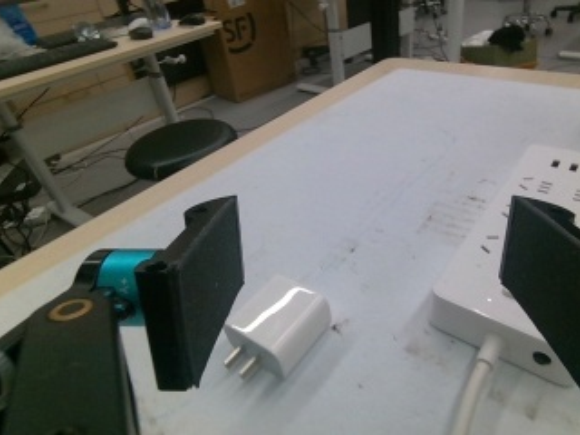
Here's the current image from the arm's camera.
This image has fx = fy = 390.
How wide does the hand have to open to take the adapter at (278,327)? 0.061 metres.
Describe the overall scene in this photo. A gripper with two black fingers is held over a pale tabletop with a wooden edge, where a white charger plug and a white power strip are lying. Behind it is a cluttered workspace with a round black stool, another desk, a cardboard box and cables on the floor.
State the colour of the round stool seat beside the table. The stool seat is black.
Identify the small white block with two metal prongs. A charger plug adapter
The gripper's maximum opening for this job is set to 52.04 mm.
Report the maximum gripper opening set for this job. 52.04 mm
